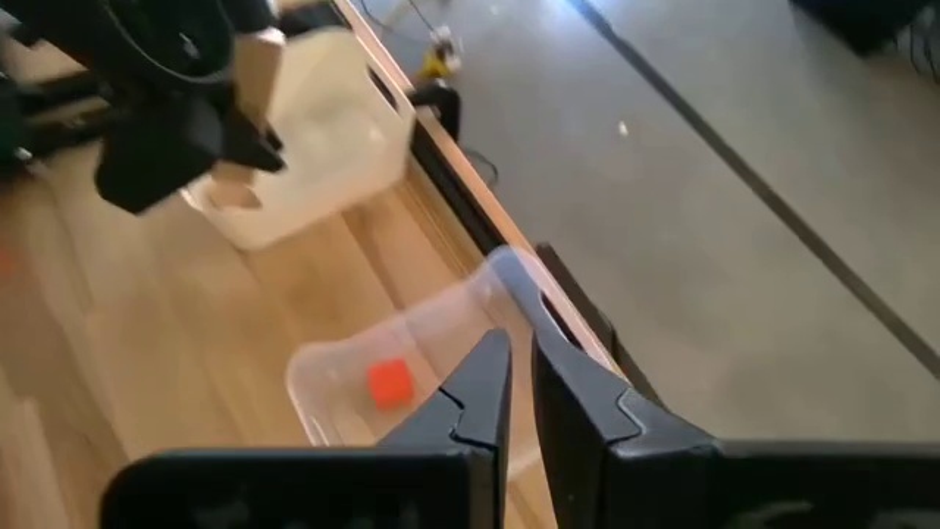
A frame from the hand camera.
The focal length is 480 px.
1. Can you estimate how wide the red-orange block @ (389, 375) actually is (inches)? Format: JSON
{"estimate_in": 1.3}
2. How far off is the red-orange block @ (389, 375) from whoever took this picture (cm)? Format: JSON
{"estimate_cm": 39.3}
